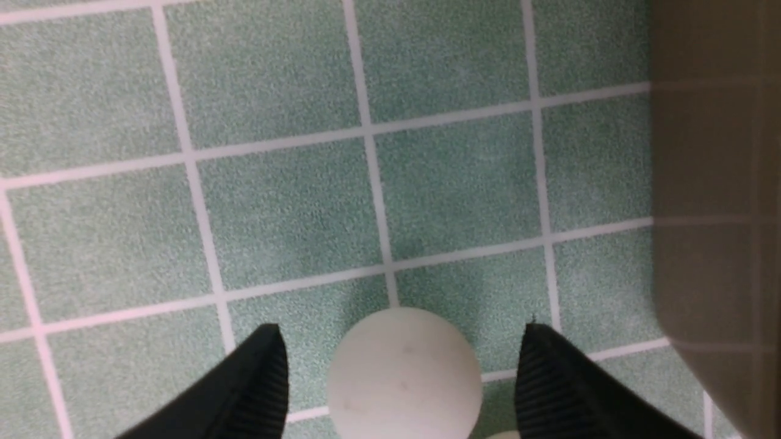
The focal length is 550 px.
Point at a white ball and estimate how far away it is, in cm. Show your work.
Location: (405, 386)
Opposite edges: (328, 373), (479, 373)
Span in pixels = 479 - 328 = 151 px
Physical span ≈ 3.8 cm
Depth = focal length * physical span / span in pixels = 550 * 3.8 / 151 = 13.8 cm
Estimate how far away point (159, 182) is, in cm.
14.7
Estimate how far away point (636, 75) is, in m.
0.160
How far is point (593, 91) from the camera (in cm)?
15.9
